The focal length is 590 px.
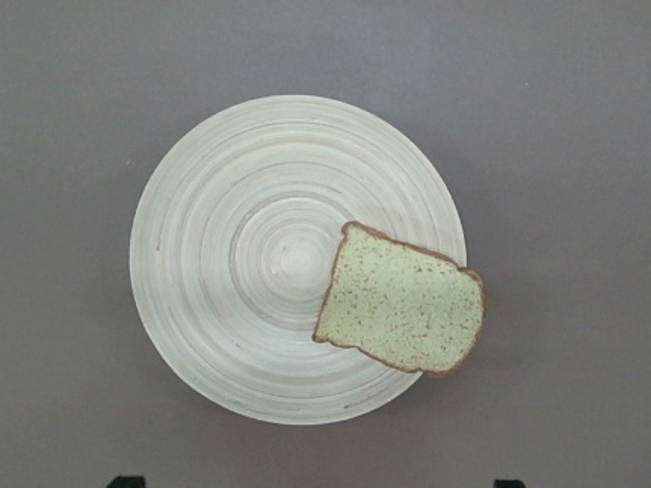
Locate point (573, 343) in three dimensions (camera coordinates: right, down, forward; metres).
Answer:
(0.244, 0.098, 0.557)

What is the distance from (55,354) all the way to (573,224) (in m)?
0.512

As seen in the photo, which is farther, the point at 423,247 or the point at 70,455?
the point at 70,455

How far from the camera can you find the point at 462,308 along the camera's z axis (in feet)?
1.636

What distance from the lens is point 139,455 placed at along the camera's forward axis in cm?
58.7

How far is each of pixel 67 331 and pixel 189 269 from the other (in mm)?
139

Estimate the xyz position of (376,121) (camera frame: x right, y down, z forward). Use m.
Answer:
(0.044, -0.104, 0.504)

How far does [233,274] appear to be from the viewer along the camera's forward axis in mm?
554

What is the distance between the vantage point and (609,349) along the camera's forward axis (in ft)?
1.825

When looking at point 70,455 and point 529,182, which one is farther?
point 70,455

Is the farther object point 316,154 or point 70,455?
point 70,455

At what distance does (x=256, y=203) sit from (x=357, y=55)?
16.1cm

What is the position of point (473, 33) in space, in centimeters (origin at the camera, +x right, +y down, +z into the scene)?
(13.2, -18.7, 52.2)

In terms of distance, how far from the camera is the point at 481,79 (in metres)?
0.528

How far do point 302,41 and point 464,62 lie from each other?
14.6 cm

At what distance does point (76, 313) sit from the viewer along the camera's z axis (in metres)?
0.570

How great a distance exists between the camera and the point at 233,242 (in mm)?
550

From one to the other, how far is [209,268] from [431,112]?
25.0 cm

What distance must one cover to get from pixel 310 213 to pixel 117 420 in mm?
282

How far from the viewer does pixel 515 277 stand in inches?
21.75

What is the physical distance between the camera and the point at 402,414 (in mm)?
575
